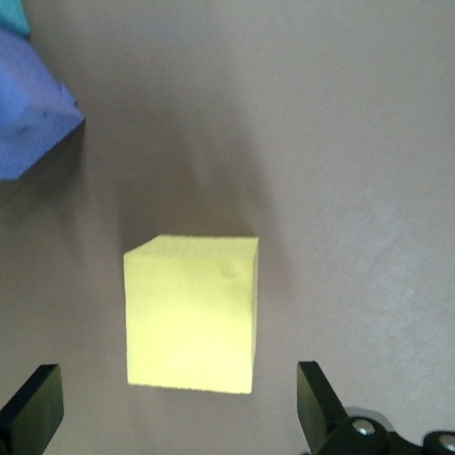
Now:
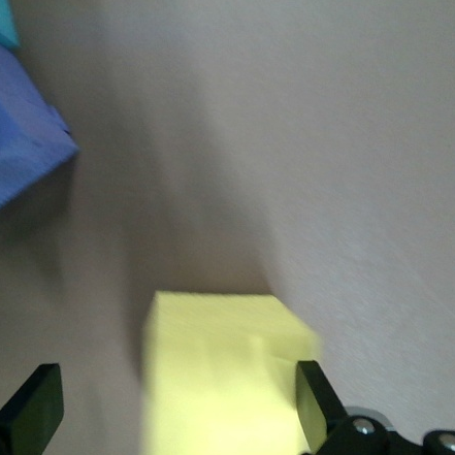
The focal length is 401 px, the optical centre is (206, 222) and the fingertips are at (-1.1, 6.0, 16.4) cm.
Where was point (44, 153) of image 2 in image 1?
[54, 122]
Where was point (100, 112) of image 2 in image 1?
[101, 85]
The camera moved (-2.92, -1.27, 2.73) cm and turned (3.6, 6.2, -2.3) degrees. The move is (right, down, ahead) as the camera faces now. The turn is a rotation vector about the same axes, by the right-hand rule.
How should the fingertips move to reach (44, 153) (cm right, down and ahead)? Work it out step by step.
Same point in image 1: (54, 122)
Lens distortion: small
Corrected for the turn = (54, 122) rotated by (-3.6, -6.2, 2.3) degrees = (9, 137)
Parallax in x = 9 - 44 = -35 px
Pixels from centre = 9 - 206 = -197 px
Depth = (focal length * move right - pixels from centre * move ahead) / parallax = (401 * (-2.92) - (-197) * 2.73) / (-35) = (-1170.92 - (-537.81)) / (-35) = -633.11 / (-35) = 18.1 cm
Right of the camera = (x - centre x) * depth / focal length = (44 - 206) * 18.1 / 401 = -7.3 cm
Down from the camera = (y - centre y) * depth / focal length = (153 - 222) * 18.1 / 401 = -3.1 cm
From the fingertips = (right, down, depth) - fingertips = (-7.3, -3.1, 18.1) - (-1.1, 6.0, 16.4) = (-6.2, -9.1, 1.7) cm
Between the fingers? no
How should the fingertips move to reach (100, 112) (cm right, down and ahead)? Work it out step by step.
Same point in image 1: (101, 85)
Lens distortion: small
Corrected for the turn = (101, 85) rotated by (-3.6, -6.2, 2.3) degrees = (61, 103)
Parallax in x = 61 - 100 = -39 px
Pixels from centre = 61 - 206 = -145 px
Depth = (focal length * move right - pixels from centre * move ahead) / parallax = (401 * (-2.92) - (-145) * 2.73) / (-39) = (-1170.92 - (-395.85)) / (-39) = -775.07 / (-39) = 19.9 cm
Right of the camera = (x - centre x) * depth / focal length = (100 - 206) * 19.9 / 401 = -5.3 cm
Down from the camera = (y - centre y) * depth / focal length = (112 - 222) * 19.9 / 401 = -5.5 cm
From the fingertips = (right, down, depth) - fingertips = (-5.3, -5.5, 19.9) - (-1.1, 6.0, 16.4) = (-4.2, -11.5, 3.5) cm
Between the fingers? no
